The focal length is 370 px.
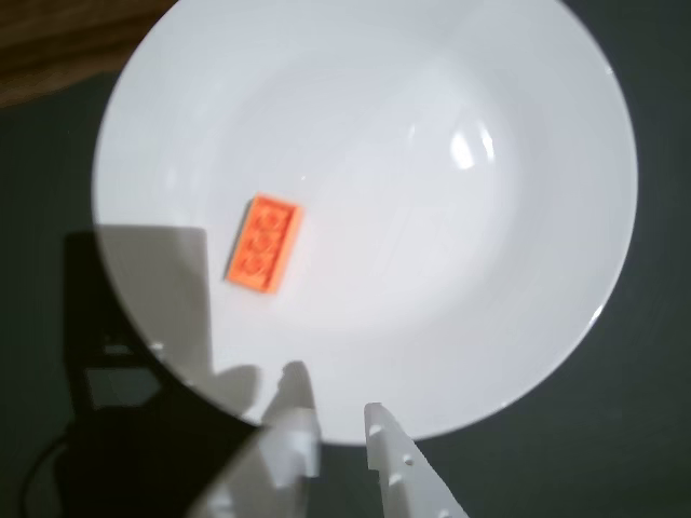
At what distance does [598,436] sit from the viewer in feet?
0.400

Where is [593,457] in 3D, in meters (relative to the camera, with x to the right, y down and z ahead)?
(0.090, 0.056, 0.121)

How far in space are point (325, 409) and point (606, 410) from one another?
9.3cm

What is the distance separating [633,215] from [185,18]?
164 millimetres

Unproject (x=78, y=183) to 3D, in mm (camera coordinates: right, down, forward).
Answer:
(-97, -41, 153)

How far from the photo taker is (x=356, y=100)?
5.68 inches

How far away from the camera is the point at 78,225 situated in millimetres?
151

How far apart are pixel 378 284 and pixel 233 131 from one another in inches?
3.11

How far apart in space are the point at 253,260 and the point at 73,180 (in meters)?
0.087

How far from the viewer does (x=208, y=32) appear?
0.441 ft

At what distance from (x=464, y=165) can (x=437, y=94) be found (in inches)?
1.17

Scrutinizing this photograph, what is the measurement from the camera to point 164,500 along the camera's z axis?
0.132 m

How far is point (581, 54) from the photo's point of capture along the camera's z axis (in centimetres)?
12.7

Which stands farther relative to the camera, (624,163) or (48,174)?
(48,174)

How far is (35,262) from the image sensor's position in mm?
150

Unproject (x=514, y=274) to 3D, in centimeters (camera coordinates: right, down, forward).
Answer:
(6.7, -0.3, 12.7)

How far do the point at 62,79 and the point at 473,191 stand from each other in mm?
178

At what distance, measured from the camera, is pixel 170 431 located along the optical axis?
5.33 inches

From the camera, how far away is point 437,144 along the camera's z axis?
0.460ft
